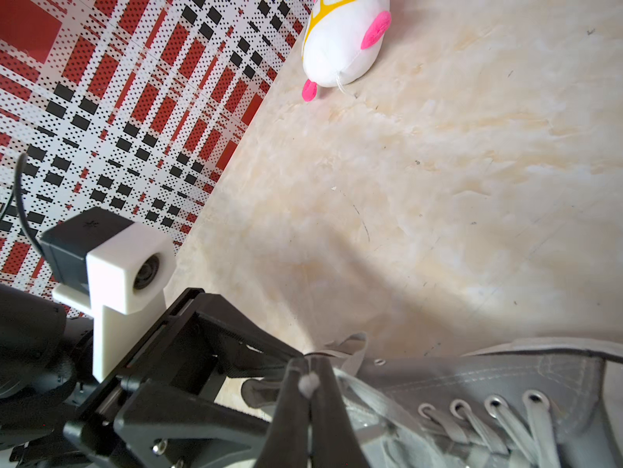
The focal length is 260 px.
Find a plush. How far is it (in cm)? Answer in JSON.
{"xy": [347, 25], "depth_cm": 29.1}
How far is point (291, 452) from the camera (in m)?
0.060
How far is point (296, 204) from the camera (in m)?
0.353
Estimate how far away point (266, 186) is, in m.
0.421
